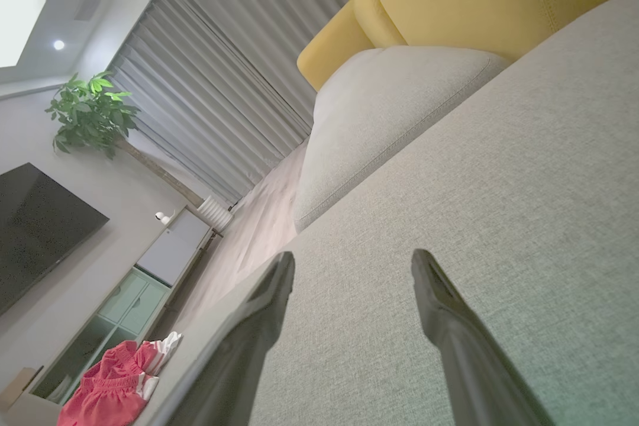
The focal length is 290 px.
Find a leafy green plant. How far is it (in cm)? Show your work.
Position in the image: (87, 113)
Edges: (86, 147), (97, 74)
Size in the image = √((97 - 86)² + (147 - 74)²) = 74 px
Real size ≈ 70.2 cm
Depth = focal length · real size / size in the image = 290 · 70.2 / 74 = 275.1 cm
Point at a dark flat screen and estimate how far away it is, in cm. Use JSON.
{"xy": [22, 237], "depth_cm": 190.8}
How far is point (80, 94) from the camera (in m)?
2.589
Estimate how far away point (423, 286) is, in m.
0.089
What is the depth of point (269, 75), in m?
3.306
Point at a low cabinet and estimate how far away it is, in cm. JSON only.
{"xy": [123, 307], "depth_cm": 195.2}
